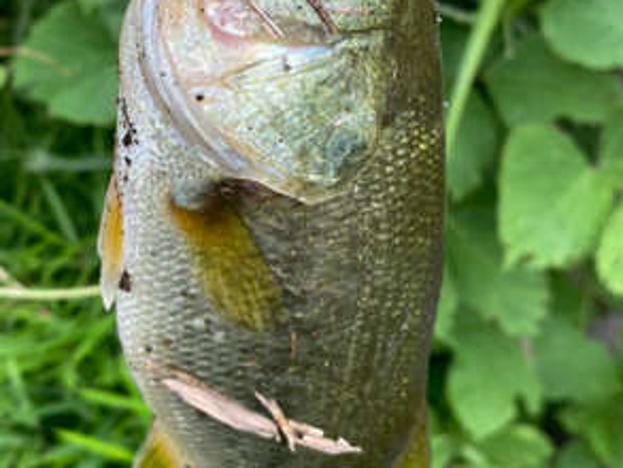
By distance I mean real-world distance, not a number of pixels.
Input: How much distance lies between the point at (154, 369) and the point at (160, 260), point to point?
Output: 22 millimetres
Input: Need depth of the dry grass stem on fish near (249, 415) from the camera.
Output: 177 millimetres
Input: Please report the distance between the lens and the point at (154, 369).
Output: 178 millimetres
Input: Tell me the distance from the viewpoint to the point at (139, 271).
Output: 173 millimetres
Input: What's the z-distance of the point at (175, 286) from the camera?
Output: 172 millimetres
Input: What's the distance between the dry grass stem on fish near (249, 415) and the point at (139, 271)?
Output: 33 millimetres
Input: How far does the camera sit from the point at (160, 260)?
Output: 171 millimetres
